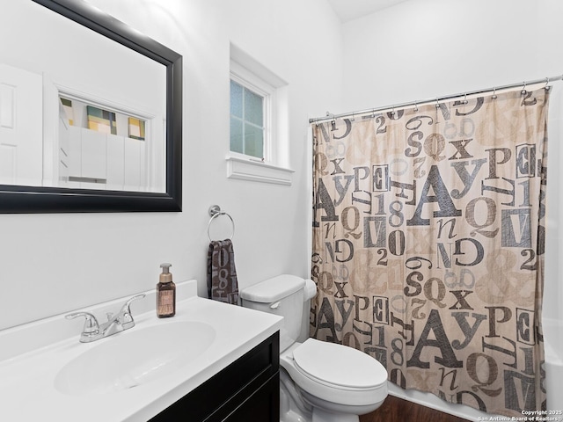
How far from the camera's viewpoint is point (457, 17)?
7.41 ft

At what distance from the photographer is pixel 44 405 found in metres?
0.60

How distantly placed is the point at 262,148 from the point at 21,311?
1.45 meters

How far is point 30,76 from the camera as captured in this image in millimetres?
826

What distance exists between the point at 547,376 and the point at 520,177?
39.9 inches

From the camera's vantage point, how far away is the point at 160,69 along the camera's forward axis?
1.15 meters

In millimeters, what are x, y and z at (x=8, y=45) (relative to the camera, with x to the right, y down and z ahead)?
(-709, -430, 786)

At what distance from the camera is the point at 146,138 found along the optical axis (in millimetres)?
1117

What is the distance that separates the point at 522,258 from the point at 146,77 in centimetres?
193

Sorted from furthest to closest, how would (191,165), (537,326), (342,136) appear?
(342,136), (537,326), (191,165)

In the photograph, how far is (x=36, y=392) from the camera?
65 centimetres

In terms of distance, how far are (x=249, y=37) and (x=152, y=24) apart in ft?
2.00

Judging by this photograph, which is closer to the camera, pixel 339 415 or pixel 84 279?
pixel 84 279

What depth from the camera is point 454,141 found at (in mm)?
1687

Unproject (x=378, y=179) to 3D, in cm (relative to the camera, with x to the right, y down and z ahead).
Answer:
(61, -20, 190)

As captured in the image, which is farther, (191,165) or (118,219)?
(191,165)

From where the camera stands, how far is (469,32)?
222 centimetres

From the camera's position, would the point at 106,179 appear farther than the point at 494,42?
No

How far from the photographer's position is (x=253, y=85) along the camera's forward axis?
1846 mm

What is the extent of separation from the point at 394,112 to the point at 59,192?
173cm

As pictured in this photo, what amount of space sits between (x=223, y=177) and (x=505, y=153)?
1.45 metres

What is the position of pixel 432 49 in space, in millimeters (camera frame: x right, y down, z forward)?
(1169, -1250, 2348)

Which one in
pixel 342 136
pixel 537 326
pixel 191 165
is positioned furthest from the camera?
pixel 342 136
